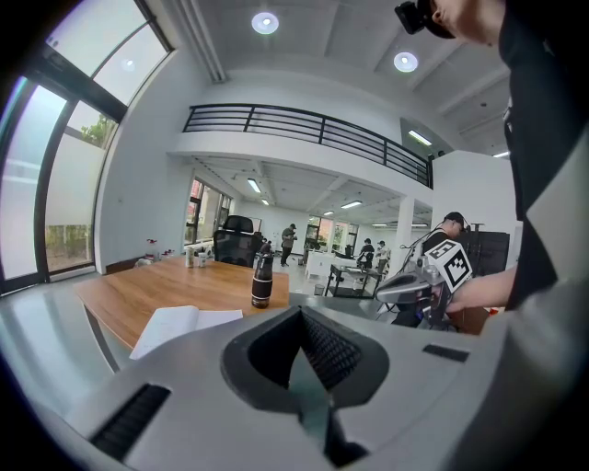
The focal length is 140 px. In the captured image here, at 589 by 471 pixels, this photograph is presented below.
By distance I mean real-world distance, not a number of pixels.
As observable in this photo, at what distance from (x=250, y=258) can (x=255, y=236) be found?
25.2cm

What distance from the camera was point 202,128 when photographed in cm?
221.4

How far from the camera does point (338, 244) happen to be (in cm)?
511.1

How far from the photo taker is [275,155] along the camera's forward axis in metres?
2.199

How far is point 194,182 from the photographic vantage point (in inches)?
137.28

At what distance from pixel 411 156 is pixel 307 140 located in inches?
103.17

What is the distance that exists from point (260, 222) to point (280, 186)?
181.1 centimetres

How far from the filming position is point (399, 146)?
2512mm

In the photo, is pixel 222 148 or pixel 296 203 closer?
pixel 222 148

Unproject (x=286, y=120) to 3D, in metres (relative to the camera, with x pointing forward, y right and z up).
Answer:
(2.345, -0.242, 2.362)

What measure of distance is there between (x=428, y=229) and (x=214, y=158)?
22.434 ft

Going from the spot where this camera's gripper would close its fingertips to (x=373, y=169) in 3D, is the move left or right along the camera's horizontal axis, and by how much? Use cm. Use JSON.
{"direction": "right", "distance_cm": 142.1}

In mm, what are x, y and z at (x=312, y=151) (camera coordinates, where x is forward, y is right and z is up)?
(2228, 246, 1514)

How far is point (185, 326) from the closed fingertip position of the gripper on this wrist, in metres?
0.497

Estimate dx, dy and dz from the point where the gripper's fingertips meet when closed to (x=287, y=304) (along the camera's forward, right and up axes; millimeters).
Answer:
(568, -65, -298)

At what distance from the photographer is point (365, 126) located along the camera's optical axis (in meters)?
2.460

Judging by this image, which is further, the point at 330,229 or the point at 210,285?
the point at 330,229

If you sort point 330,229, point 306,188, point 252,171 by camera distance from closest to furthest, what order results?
point 252,171, point 306,188, point 330,229

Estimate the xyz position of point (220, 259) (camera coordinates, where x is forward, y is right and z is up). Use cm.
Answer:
(137.9, -84.6, -25.3)

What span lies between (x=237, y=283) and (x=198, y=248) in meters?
4.057

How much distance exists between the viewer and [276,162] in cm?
237.0

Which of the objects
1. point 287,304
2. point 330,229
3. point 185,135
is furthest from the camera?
point 330,229

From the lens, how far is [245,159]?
2843mm

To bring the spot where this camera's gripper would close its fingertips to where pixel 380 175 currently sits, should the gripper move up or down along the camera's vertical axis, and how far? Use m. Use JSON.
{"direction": "up", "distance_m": 1.250}

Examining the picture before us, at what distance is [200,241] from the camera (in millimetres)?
4327

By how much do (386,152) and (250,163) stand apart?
3135 mm

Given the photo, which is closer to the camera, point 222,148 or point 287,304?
point 287,304
